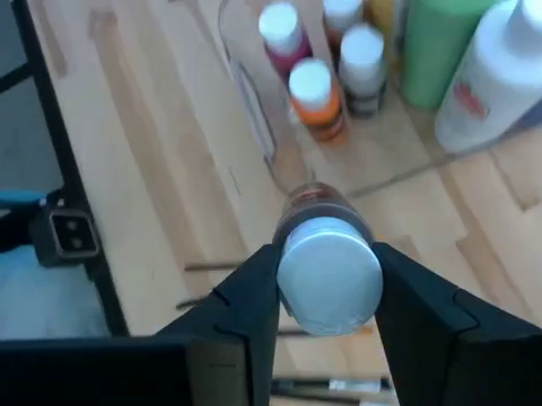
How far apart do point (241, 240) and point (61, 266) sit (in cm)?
16.2

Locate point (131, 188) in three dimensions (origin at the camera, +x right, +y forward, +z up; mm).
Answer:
(-139, 379, 14)

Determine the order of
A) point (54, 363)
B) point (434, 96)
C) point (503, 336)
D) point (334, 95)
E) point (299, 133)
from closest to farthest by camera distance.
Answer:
point (54, 363) < point (503, 336) < point (334, 95) < point (434, 96) < point (299, 133)

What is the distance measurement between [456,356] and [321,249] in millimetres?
38

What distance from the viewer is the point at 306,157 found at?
13.10 inches

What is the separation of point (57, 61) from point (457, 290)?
1.582ft

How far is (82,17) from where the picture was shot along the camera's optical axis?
16.62 inches

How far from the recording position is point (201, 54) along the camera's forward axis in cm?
37.5

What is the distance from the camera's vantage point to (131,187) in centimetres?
37.9

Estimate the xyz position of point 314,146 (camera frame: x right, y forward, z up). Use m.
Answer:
(0.040, 0.332, 0.052)

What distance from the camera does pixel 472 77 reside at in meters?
0.188

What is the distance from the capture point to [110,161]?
1.277ft

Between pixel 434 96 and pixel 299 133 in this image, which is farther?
pixel 299 133

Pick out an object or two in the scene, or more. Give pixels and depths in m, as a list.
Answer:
- pale cap (290,281): 0.091 m
- dark brown paint bottle (326,276): 0.090 m

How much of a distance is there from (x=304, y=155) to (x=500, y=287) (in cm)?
19.6

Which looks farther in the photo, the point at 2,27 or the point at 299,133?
the point at 2,27

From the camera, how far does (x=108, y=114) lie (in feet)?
1.301

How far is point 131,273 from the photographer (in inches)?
14.46
